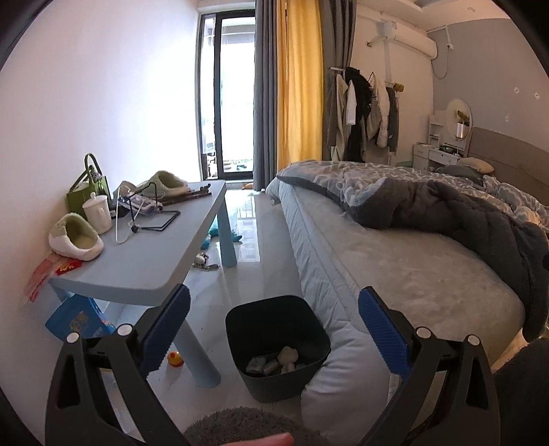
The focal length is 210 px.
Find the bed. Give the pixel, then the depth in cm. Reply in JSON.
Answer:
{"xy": [394, 274], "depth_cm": 36.2}

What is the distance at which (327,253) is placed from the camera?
49.9 centimetres

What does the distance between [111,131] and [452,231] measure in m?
1.449

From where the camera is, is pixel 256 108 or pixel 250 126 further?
pixel 250 126

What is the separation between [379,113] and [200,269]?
212.9 centimetres

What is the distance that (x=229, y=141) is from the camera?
229.3 cm

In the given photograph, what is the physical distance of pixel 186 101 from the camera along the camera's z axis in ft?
5.585

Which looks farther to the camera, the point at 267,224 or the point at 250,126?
the point at 250,126

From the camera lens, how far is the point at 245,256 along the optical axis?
47.13 inches

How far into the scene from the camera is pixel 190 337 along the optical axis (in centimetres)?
42.7

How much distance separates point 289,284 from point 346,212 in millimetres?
482

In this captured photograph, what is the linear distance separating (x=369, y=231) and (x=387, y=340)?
0.504 m

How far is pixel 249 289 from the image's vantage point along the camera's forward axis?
0.962m

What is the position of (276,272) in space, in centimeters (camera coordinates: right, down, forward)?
(1.7, 23.1, 107.0)

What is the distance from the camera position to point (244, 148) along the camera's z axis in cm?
235.3

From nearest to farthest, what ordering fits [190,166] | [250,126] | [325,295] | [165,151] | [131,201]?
[325,295]
[131,201]
[165,151]
[190,166]
[250,126]

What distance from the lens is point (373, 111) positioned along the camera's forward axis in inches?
68.69

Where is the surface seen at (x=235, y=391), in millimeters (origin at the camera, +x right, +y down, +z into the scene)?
(-119, 520, 513)

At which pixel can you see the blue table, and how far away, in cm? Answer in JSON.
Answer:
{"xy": [154, 253], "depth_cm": 42.2}
